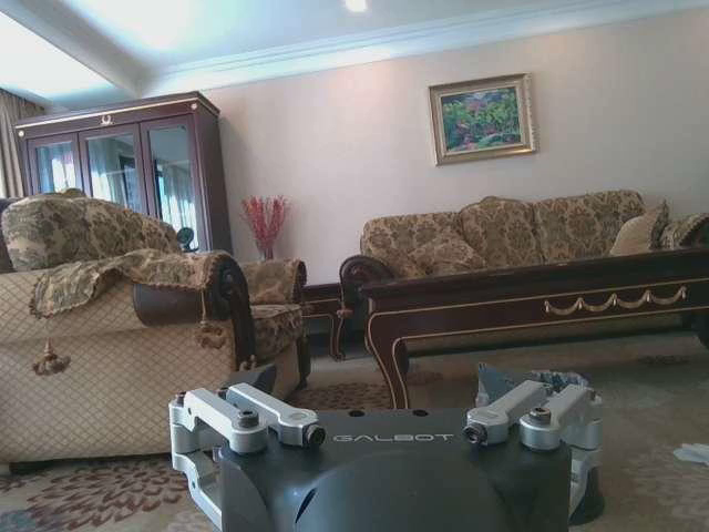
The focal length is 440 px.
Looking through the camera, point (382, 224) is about 332 cm away.
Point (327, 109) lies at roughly 365 cm from the camera.
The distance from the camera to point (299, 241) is 367 cm.
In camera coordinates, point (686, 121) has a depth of 336 cm.
